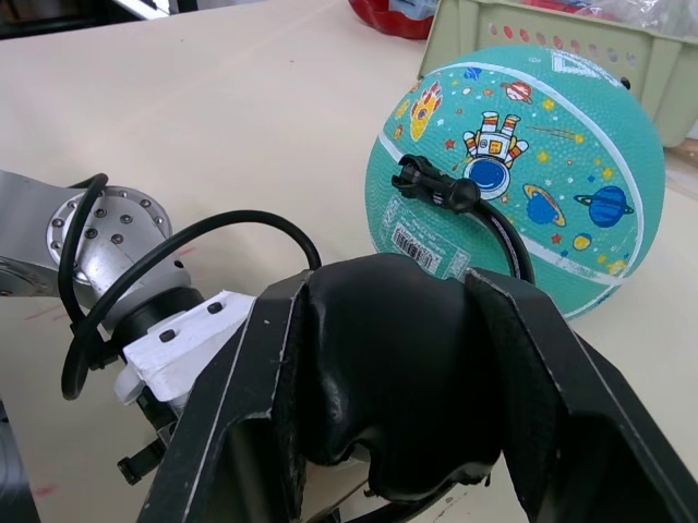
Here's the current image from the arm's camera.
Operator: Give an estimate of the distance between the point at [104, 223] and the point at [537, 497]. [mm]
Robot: 216 millimeters
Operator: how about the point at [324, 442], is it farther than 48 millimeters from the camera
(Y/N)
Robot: Y
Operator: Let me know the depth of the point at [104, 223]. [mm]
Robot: 210 millimeters
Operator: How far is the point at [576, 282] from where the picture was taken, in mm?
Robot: 213 millimeters
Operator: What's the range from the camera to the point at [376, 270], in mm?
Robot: 87 millimeters
